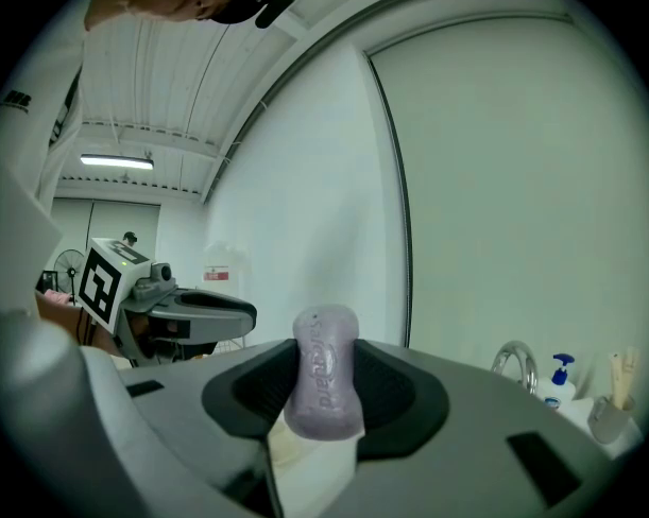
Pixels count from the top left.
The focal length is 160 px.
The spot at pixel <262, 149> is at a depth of 109 centimeters.
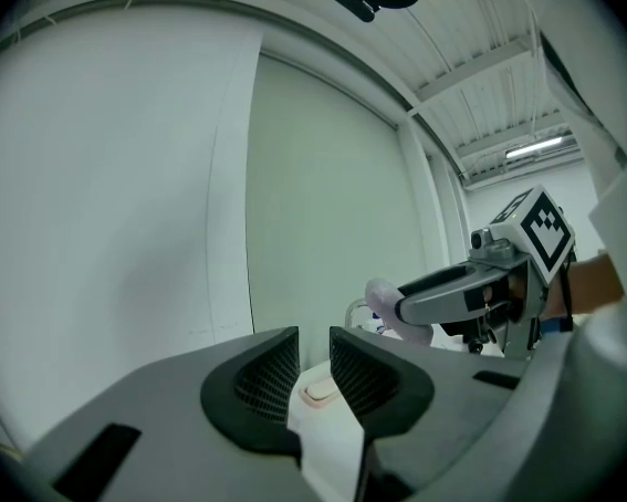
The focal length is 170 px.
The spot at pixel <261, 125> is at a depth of 66 centimeters.
